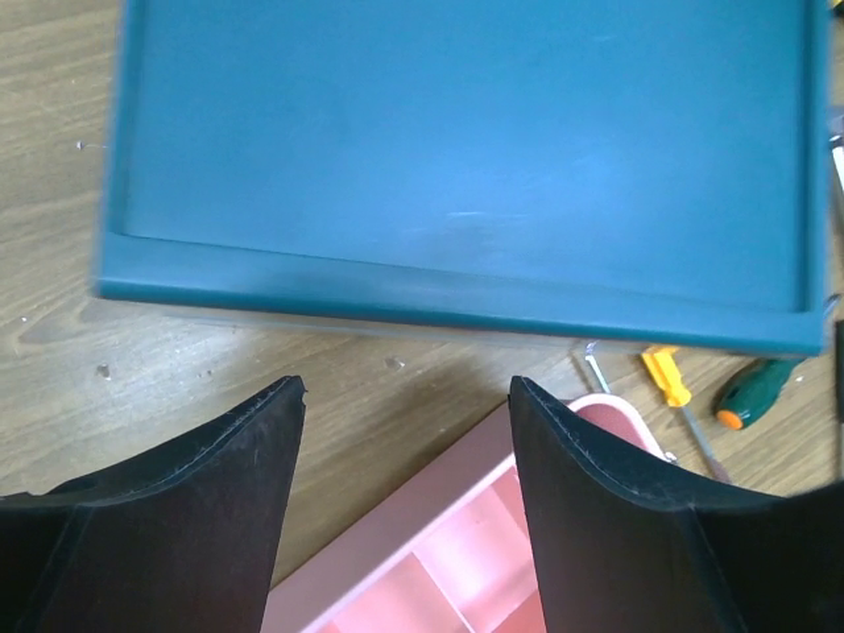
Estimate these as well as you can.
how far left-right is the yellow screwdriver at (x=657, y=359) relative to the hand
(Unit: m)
Close to 0.160 m to the right.
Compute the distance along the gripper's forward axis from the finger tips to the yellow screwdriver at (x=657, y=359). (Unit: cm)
I'd say 11.9 cm.
